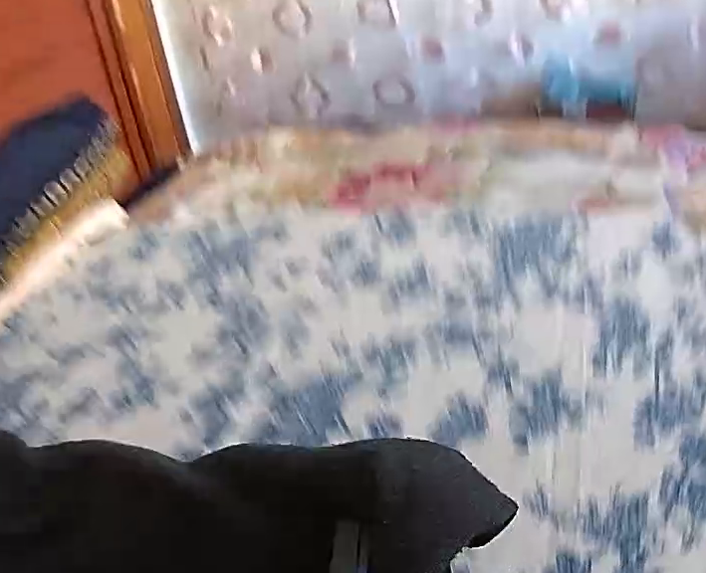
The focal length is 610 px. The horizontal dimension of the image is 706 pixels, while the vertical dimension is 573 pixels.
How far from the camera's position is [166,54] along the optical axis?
7.553 feet

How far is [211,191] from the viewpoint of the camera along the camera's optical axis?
1344 millimetres

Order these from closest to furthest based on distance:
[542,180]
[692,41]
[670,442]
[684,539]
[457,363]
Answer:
1. [684,539]
2. [670,442]
3. [457,363]
4. [542,180]
5. [692,41]

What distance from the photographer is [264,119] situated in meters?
2.334

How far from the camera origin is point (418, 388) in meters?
0.293

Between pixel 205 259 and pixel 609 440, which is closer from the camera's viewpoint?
pixel 609 440

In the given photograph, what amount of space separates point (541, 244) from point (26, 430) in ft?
1.121

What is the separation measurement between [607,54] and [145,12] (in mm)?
1661

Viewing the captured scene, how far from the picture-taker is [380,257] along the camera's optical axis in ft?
1.361

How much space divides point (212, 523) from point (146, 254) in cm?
39.7

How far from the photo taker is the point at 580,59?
73.28 inches

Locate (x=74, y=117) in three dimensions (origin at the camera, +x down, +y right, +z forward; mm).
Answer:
(-161, -252, 514)

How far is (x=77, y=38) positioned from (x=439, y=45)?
1.202 m

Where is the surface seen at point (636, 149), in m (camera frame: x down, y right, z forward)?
(-0.312, 0.595, 1.214)

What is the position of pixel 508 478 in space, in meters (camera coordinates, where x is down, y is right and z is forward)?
(0.076, 0.062, 0.233)

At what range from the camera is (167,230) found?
540mm

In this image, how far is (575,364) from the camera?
11.32 inches

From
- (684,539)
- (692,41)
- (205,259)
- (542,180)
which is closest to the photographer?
(684,539)

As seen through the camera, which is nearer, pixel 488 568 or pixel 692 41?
pixel 488 568

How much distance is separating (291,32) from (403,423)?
210.8 centimetres

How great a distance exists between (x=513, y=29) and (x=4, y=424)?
1952 mm

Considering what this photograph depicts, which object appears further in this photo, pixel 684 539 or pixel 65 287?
pixel 65 287

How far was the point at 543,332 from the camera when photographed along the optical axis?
0.313 meters
